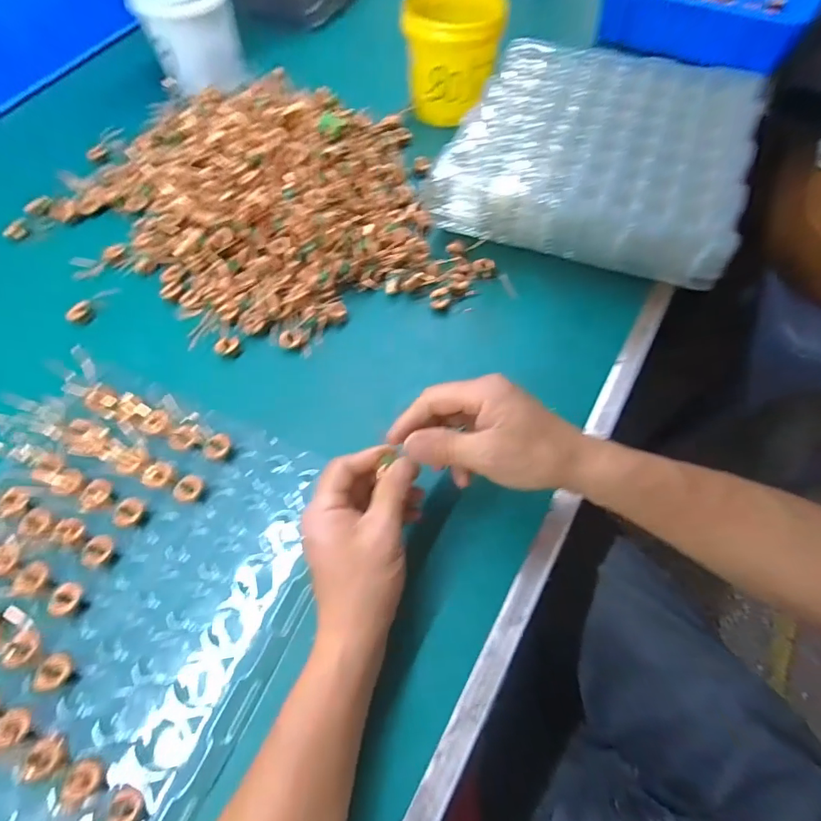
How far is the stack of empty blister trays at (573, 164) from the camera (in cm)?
50.9
